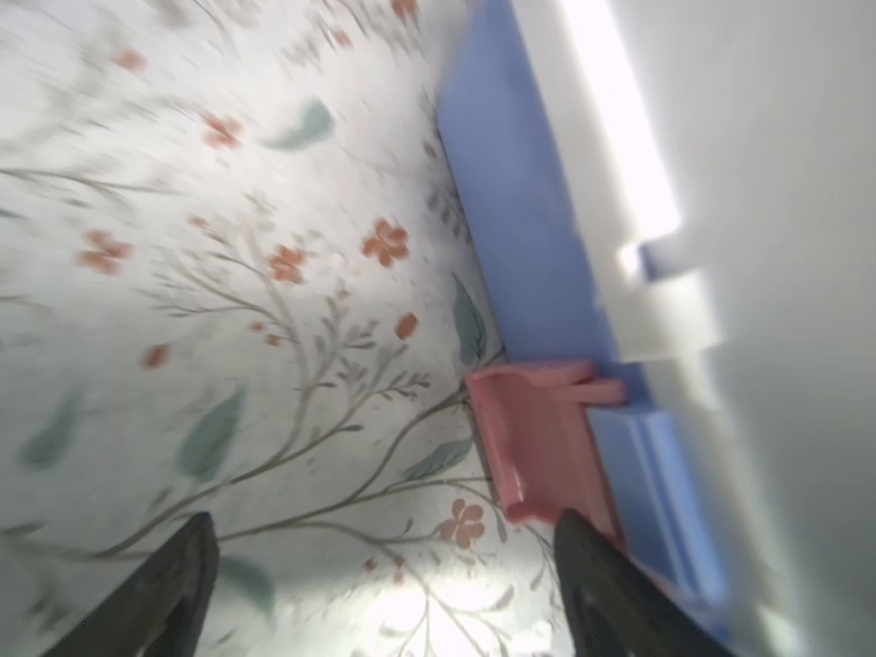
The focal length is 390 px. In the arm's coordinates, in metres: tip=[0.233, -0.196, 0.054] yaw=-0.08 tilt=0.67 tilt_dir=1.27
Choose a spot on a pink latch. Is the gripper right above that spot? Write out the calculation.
Pink latch: pixel (530, 440)
Where the gripper would land: (362, 497)
Offset right in the picture ≈ 0.049 m
Offset up in the picture ≈ 0.019 m
Picture right, in the arm's axes = (cos(yaw), sin(yaw)) = (cos(-0.08), sin(-0.08)) = (0.997, -0.080)
Picture up, in the arm's axes = (-sin(yaw), cos(yaw)) = (0.080, 0.997)
Move = offset right × picture right + offset up × picture up = 0.049 × (0.997, -0.080) + 0.019 × (0.080, 0.997) = (0.050, 0.015) m
Target = tip + move = (0.233, -0.196) + (0.050, 0.015) = (0.283, -0.181) m
Length of the move = √(0.050² + 0.015²) = 0.052 m
Lined up (within 0.02 m)? 0.052 ≥ 0.02, so no
